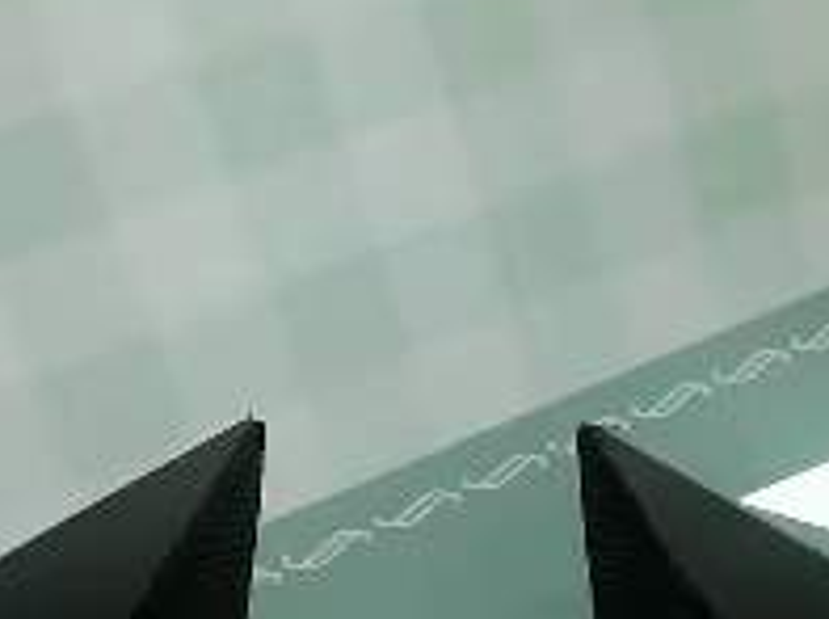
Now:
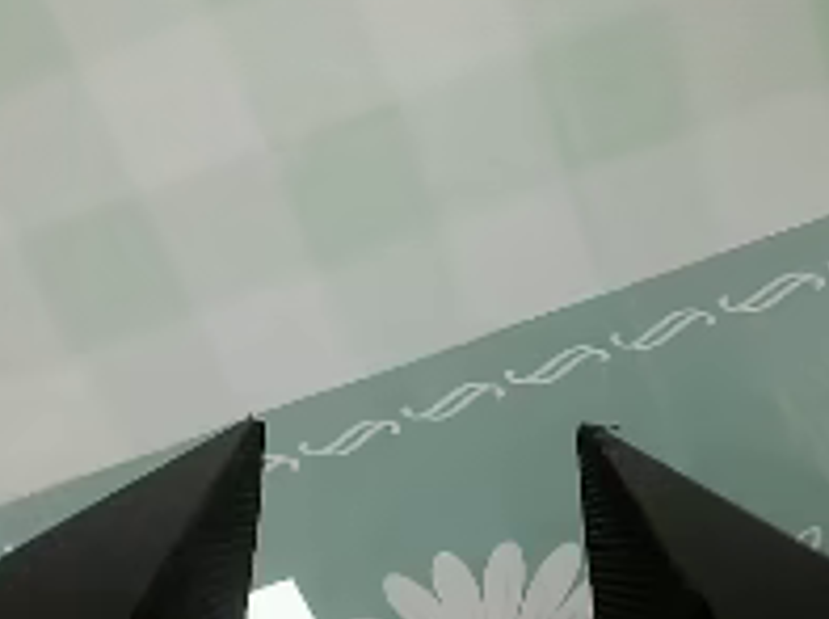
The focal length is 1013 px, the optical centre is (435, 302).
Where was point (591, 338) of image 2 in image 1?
[530, 447]
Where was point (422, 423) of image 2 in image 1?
[393, 529]
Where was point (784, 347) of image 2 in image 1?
[684, 446]
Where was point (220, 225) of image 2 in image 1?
[221, 358]
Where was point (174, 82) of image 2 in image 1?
[187, 236]
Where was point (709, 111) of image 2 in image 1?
[616, 255]
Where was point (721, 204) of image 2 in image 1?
[629, 329]
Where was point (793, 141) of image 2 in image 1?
[679, 277]
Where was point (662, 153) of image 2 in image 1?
[582, 289]
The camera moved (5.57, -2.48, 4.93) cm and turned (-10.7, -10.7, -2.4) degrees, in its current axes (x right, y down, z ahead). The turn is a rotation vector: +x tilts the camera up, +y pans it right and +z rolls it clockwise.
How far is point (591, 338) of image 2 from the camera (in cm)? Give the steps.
In image 1: (530, 447)
Lens distortion: small
With the camera's turn undone = (530, 447) rotated by (10.7, 10.7, 2.4) degrees = (723, 266)
Shift in x = 723 - 591 = 132 px
Pixels from centre = 723 - 435 = 288 px
Depth = (focal length * move right - pixels from centre * move ahead) / shift = (1013 * 5.57 - 288 * 4.93) / 132 = (5642.41 - 1419.84) / 132 = 4222.57 / 132 = 32.0 cm
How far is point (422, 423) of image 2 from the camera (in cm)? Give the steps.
In image 1: (393, 529)
Lens distortion: small
With the camera's turn undone = (393, 529) rotated by (10.7, 10.7, 2.4) degrees = (577, 339)
Shift in x = 577 - 422 = 155 px
Pixels from centre = 577 - 435 = 142 px
Depth = (focal length * move right - pixels from centre * move ahead) / shift = (1013 * 5.57 - 142 * 4.93) / 155 = (5642.41 - 700.06) / 155 = 4942.35 / 155 = 31.9 cm
